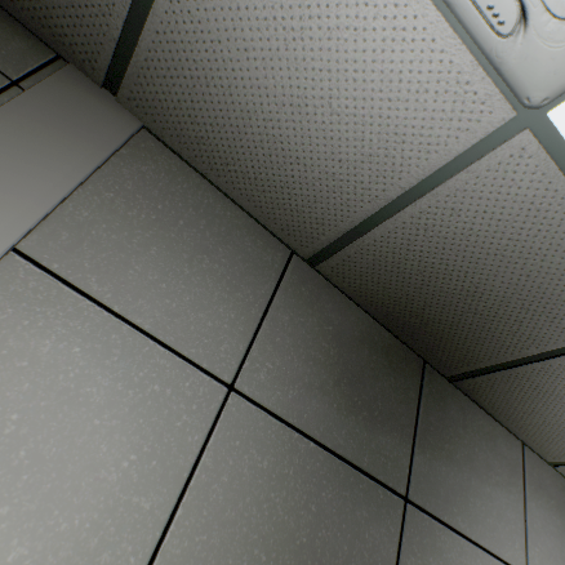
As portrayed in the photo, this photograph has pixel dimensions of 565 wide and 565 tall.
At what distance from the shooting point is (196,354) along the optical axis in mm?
1380

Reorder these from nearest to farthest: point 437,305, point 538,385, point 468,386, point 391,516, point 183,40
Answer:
point 183,40
point 391,516
point 437,305
point 538,385
point 468,386

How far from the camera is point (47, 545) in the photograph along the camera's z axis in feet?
3.15

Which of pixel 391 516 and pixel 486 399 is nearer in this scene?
pixel 391 516

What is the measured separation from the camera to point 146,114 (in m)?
1.56

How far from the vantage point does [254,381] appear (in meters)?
1.47

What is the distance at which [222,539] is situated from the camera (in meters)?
1.19

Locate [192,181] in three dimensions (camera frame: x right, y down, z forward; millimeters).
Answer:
(-351, -392, 1669)

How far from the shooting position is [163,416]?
1.24 metres

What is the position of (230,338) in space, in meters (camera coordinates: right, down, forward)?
(-0.19, 0.21, 1.48)

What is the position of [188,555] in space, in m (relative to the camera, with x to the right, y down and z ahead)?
(-0.26, 0.77, 1.12)

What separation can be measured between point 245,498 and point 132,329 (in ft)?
2.11

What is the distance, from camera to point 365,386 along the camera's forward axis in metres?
1.78

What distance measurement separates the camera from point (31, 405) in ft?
3.47

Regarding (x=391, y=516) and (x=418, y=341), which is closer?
(x=391, y=516)

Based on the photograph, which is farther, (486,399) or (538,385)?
(486,399)

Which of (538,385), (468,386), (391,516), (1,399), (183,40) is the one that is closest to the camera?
(1,399)

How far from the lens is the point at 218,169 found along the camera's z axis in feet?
5.36

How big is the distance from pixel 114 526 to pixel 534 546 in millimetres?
2157

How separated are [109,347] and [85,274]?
238 mm

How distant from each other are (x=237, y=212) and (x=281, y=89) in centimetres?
55

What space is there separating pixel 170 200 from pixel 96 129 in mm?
328

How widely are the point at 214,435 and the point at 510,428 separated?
72.0 inches
